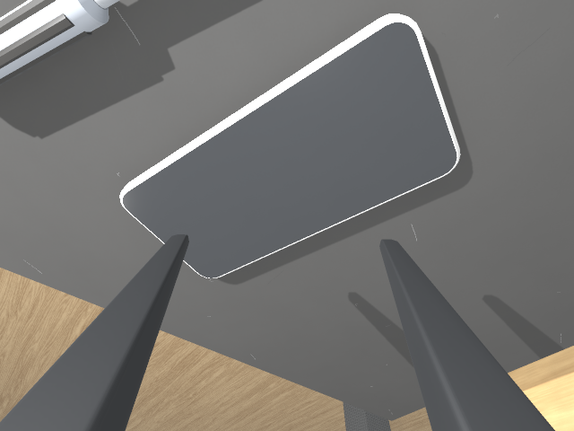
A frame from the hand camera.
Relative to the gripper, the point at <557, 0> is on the right.
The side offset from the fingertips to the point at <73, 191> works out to 11 centimetres left.
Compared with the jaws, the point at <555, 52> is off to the right.
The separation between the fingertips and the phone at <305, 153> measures 4 centimetres.
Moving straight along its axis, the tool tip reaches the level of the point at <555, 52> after 5 centimetres.
